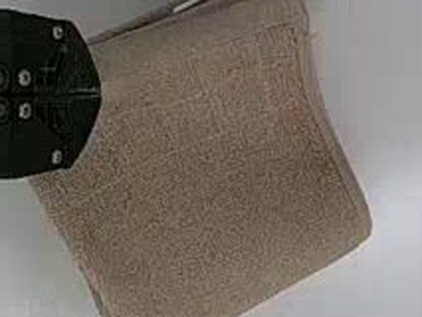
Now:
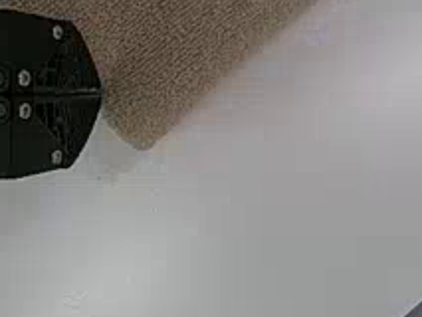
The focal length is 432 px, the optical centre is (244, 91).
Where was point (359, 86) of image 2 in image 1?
[336, 312]
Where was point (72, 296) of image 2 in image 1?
out of view
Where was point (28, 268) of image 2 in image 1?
out of view
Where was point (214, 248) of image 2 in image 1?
out of view
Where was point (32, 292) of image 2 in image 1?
out of view
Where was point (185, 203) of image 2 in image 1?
out of view
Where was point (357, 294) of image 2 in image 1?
out of view
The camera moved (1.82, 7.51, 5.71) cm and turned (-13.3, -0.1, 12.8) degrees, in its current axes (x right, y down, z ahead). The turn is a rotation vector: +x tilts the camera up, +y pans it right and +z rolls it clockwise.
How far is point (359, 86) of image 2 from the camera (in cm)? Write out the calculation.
Same point in image 1: (336, 312)
Lens distortion: small
With the camera's turn undone = (336, 312) rotated by (13.3, 0.1, -12.8) degrees = (362, 175)
Disparity in y = 175 - 86 = 89 px
Pixels from centre = 175 - 91 = 84 px
Depth = (focal length * move down - pixels from centre * move ahead) / disparity = (432 * 7.51 - 84 * 5.71) / 89 = (3244.32 - 479.64) / 89 = 2764.68 / 89 = 31.1 cm
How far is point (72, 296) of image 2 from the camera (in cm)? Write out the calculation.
Same point in image 1: out of view, so can't triangulate
Estimated depth: about 26.7 cm
